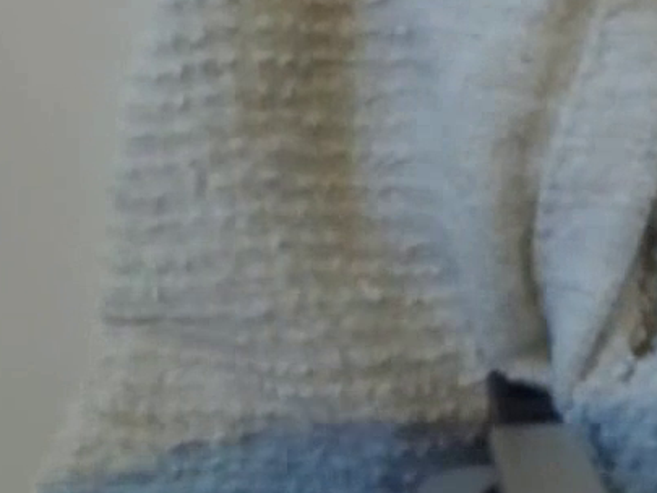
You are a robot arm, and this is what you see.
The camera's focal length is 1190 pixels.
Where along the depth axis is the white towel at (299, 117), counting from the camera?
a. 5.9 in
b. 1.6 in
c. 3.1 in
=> a
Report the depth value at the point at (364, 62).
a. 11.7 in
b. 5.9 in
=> b
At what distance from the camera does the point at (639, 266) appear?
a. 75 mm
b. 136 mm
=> b
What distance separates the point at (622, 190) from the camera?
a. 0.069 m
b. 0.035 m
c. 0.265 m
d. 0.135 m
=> d
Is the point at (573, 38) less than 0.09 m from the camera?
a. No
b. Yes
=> a
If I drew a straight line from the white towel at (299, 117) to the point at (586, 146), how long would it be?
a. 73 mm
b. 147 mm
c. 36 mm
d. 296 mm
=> c
